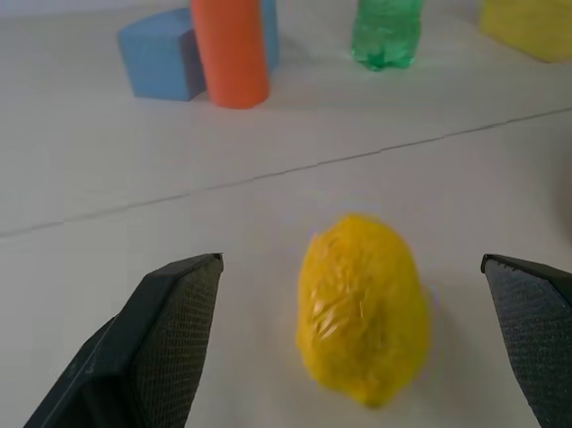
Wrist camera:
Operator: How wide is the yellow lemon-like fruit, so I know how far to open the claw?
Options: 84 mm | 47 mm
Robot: 47 mm
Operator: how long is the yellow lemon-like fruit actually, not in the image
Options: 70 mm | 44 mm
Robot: 70 mm
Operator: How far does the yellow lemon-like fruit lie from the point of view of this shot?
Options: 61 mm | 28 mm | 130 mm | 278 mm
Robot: 130 mm
